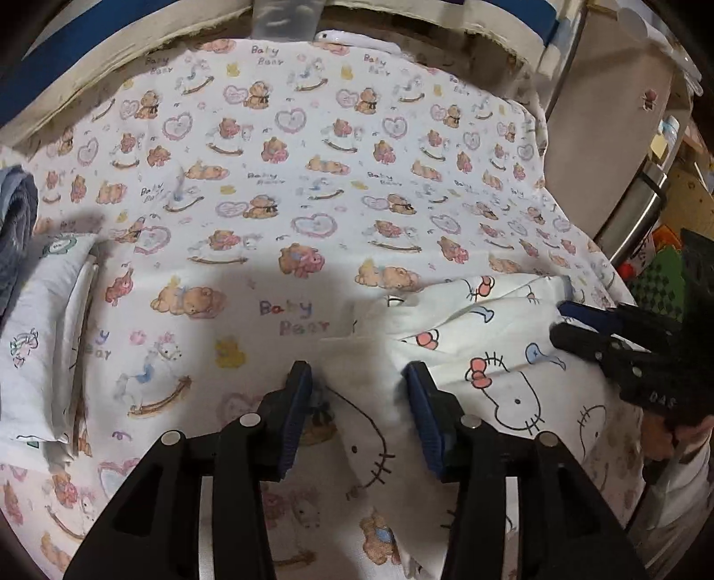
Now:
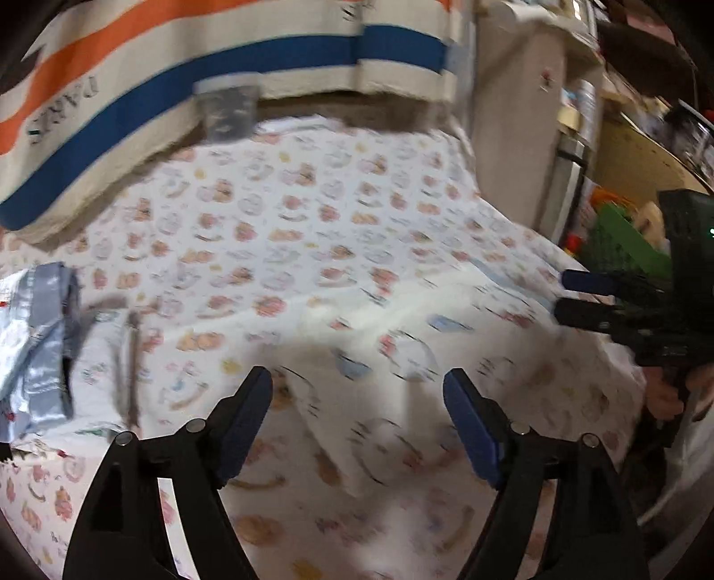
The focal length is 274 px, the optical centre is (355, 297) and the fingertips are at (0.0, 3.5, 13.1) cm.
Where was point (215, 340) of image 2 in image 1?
[209, 301]
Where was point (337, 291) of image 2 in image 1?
[395, 255]
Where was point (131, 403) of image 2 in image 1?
[76, 394]
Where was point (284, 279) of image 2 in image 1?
[321, 222]
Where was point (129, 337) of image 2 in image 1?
[84, 281]
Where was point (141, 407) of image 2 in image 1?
[89, 402]
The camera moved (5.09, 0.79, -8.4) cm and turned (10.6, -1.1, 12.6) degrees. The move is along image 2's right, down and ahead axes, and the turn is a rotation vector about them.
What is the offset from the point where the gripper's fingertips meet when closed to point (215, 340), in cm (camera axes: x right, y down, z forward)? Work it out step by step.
Match in image 1: (209, 301)
Lens distortion: large, but it has little effect on this depth
With the camera's turn undone = (209, 301) rotated by (-10.6, 1.1, -12.6) degrees = (221, 384)
Shift in y = 384 - 340 = 44 px
Pixels from centre = 384 - 297 = 87 px
Depth = (focal length × move down - pixels from centre × move ahead) / shift = (274 × 0.79 - 87 × (-8.4)) / 44 = (216.46 - (-730.8)) / 44 = 947.26 / 44 = 21.5 cm
Right of the camera ≈ -12.2 cm
Down from the camera ≈ 3.7 cm
From the fingertips = (right, down, depth) - fingertips = (-12.2, 3.7, 21.5) - (0.0, 3.5, 13.1) = (-12.2, 0.2, 8.4) cm
Between the fingers? no
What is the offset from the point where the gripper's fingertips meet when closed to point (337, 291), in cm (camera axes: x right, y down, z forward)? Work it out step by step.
Match in image 1: (395, 255)
Lens distortion: small
With the camera's turn undone = (395, 255) rotated by (-10.6, 1.1, -12.6) degrees = (395, 297)
Shift in x = 395 - 337 = 58 px
Pixels from centre = 395 - 355 = 40 px
Depth = (focal length × move right - pixels from centre × move ahead) / shift = (274 × 5.09 - 40 × (-8.4)) / 58 = (1394.66 - (-336)) / 58 = 1730.66 / 58 = 29.8 cm
Right of the camera = (x - centre x) × depth / focal length = (337 - 355) × 29.8 / 274 = -2.0 cm
Down from the camera = (y - centre y) × depth / focal length = (291 - 297) × 29.8 / 274 = -0.7 cm
From the fingertips = (right, down, depth) - fingertips = (-2.0, -0.7, 29.8) - (0.0, 3.5, 13.1) = (-2.0, -4.2, 16.7) cm
Between the fingers? no
